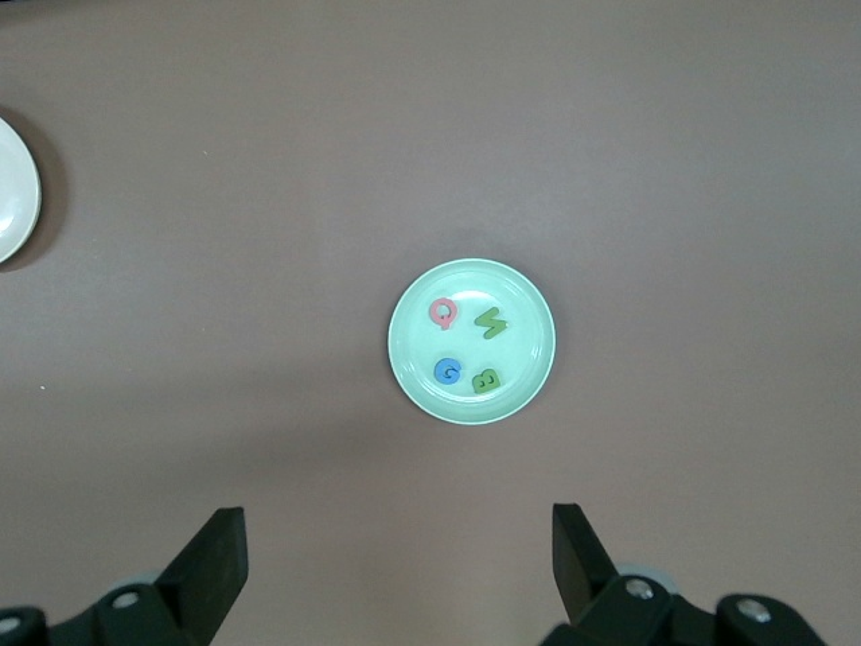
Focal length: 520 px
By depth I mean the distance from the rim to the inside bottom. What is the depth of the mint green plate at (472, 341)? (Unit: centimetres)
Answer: 2.0
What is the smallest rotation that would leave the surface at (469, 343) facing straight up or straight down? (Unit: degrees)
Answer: 1
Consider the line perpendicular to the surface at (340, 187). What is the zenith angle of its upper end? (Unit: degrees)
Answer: 0
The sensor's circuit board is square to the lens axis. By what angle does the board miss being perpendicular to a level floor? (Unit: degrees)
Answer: 85
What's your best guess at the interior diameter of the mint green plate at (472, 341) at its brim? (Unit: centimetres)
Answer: 18.4
